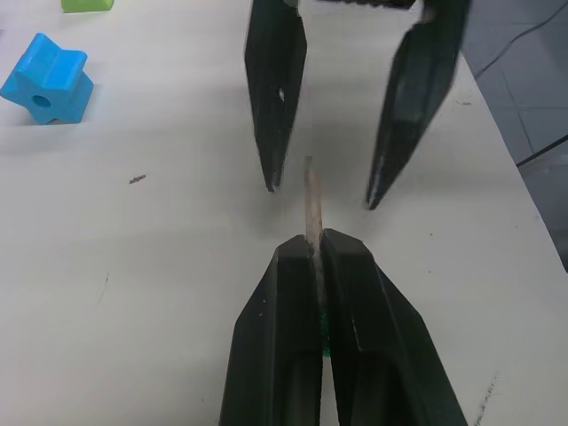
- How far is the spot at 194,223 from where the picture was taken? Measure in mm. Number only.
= 139
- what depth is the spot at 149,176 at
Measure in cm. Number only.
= 15.3
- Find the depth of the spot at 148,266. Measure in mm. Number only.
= 130
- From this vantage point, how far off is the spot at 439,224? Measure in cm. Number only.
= 13.4
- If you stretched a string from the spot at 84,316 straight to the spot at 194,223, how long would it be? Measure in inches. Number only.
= 2.0
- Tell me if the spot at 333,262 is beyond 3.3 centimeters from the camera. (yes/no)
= yes
